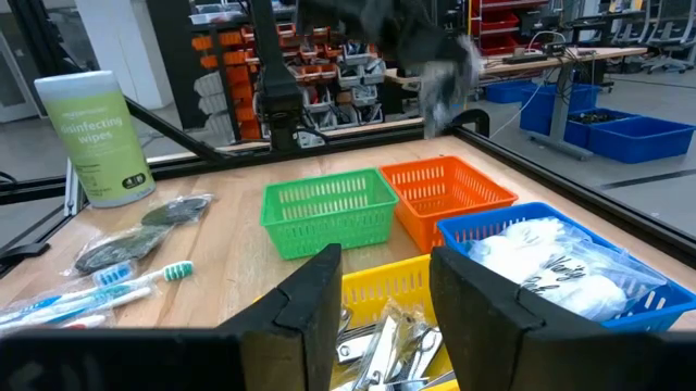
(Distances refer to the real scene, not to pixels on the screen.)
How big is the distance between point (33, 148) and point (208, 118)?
7.514 feet

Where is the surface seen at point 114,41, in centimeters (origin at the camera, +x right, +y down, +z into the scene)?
(-267.2, -179.3, 399.2)

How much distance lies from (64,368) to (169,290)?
0.39 meters

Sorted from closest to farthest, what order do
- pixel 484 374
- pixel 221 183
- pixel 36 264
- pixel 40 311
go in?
pixel 484 374
pixel 40 311
pixel 36 264
pixel 221 183

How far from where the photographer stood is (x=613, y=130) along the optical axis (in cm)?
303.6

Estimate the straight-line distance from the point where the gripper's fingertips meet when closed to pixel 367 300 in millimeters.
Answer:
184

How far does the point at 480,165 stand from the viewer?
606 millimetres

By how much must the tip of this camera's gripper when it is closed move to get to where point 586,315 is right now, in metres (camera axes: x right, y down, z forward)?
(0.140, 0.056, 0.112)

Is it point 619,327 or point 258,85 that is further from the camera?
point 258,85

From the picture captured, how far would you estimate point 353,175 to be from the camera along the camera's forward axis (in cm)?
48.2

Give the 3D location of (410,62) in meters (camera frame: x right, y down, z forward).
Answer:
(0.066, -0.145, 0.375)

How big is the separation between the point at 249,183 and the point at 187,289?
0.29 m

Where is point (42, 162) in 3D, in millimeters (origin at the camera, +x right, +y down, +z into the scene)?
(-2783, -329, 3180)

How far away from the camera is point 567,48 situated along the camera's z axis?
9.209ft

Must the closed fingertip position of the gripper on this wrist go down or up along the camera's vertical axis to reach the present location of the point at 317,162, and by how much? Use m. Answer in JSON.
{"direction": "up", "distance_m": 0.090}

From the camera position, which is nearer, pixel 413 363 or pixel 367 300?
pixel 413 363

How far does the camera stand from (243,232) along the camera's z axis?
1.560ft

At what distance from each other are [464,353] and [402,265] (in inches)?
7.98

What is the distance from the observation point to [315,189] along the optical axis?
47.9cm

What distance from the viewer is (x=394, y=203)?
38.6 centimetres

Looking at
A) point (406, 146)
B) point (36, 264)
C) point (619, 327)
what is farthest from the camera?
point (406, 146)

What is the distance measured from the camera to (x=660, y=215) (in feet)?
6.88

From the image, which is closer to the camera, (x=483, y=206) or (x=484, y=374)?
(x=484, y=374)

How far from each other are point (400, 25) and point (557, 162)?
314.8cm

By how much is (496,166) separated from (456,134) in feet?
0.72

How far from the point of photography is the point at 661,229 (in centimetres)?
34.8

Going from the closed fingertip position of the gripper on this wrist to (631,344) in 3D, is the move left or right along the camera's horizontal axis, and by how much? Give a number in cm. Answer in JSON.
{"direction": "right", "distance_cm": 2.0}
